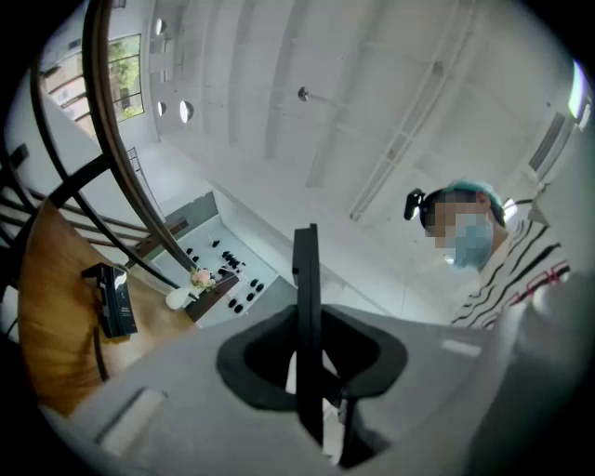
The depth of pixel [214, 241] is 4.321 metres.
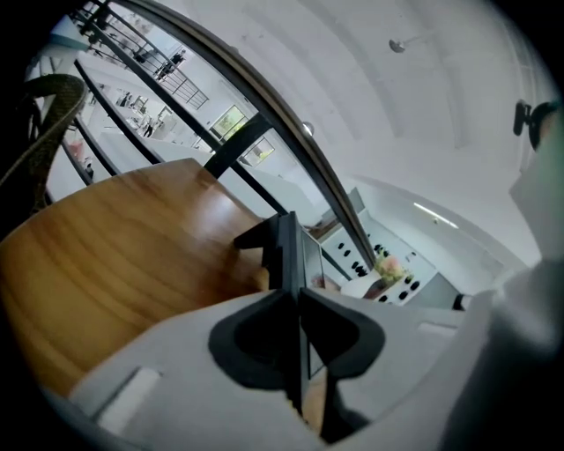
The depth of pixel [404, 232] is 3.168 metres.
